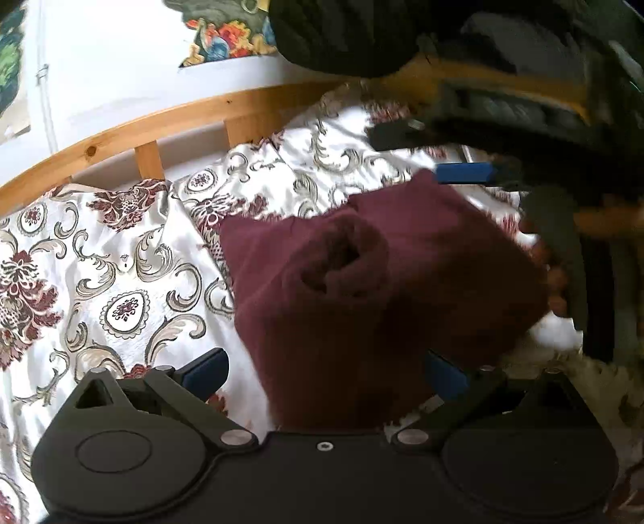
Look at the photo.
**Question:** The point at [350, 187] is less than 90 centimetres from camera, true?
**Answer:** yes

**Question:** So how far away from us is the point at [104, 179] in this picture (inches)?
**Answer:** Approximately 17.2 inches.

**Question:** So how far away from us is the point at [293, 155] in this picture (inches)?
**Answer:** That's 18.4 inches.

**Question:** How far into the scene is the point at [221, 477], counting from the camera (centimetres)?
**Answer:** Depth: 4.6 centimetres.

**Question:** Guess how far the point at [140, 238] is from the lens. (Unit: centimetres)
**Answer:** Roughly 36.2 centimetres.

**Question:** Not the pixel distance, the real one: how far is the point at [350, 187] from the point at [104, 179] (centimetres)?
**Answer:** Roughly 46.3 centimetres.

